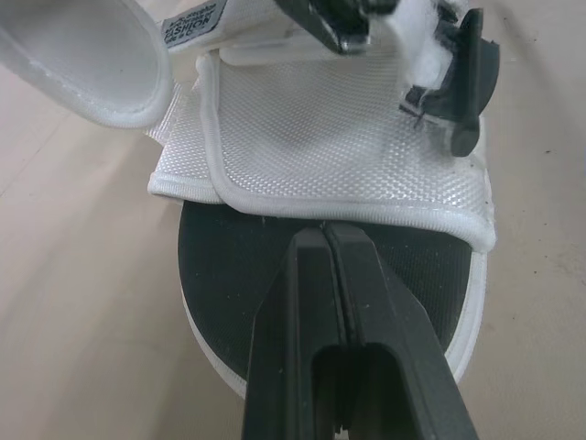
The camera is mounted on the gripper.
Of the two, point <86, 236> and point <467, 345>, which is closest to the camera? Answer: Of point <86, 236> and point <467, 345>, the camera is closer to point <467, 345>.
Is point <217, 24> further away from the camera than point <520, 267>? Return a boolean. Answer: true
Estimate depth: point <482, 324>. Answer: From the lens, point <482, 324> is about 0.089 m away.
